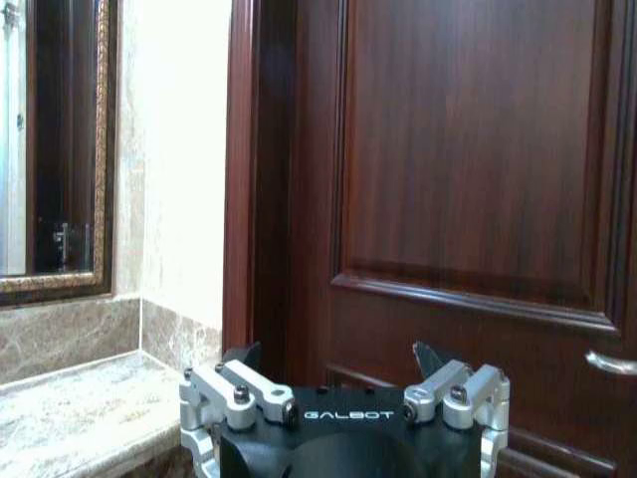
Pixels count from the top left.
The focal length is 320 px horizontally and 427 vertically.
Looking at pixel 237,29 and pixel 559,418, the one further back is pixel 237,29.
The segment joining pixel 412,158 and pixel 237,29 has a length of 40.4 centimeters.
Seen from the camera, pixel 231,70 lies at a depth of 66.2 centimeters.
